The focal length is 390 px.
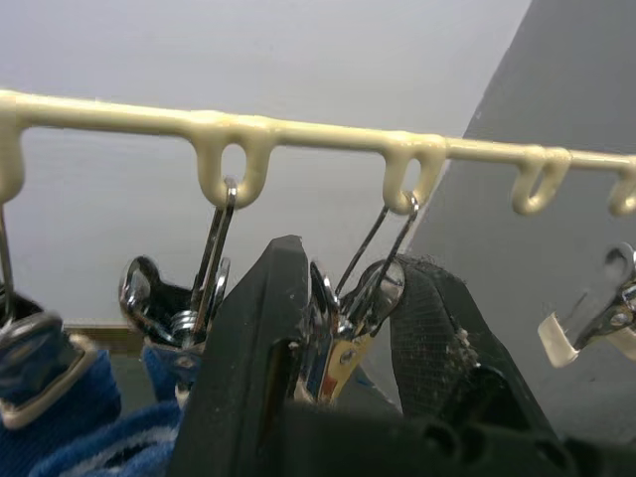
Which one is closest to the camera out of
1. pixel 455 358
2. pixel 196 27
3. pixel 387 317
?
pixel 455 358

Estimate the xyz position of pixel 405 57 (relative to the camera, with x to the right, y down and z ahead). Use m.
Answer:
(0.144, -0.301, 0.645)

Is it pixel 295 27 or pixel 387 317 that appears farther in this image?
pixel 295 27

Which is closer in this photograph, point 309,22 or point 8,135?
point 8,135

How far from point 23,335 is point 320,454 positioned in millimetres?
94

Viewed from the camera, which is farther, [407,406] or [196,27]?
[196,27]

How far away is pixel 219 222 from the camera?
0.093m

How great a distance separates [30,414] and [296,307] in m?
0.092

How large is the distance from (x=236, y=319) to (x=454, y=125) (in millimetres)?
764

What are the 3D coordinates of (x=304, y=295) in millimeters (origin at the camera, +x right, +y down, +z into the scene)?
(-3, 11, 75)

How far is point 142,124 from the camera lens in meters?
0.078

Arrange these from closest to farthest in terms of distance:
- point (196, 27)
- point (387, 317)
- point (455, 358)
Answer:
point (455, 358)
point (387, 317)
point (196, 27)

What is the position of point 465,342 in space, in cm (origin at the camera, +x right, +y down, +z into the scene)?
(2.6, 1.8, 6.8)

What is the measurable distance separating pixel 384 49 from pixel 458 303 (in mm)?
636

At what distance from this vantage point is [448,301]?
77mm

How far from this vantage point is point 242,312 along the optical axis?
0.071m

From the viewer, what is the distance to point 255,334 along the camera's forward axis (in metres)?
0.066

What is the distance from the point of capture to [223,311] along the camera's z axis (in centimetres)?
7.2

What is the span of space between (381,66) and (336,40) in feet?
0.296

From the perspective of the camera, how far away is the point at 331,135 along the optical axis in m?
0.092

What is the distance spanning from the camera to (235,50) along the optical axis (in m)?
0.575

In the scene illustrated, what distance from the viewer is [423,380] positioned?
0.247 feet

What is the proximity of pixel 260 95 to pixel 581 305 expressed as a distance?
57.7cm
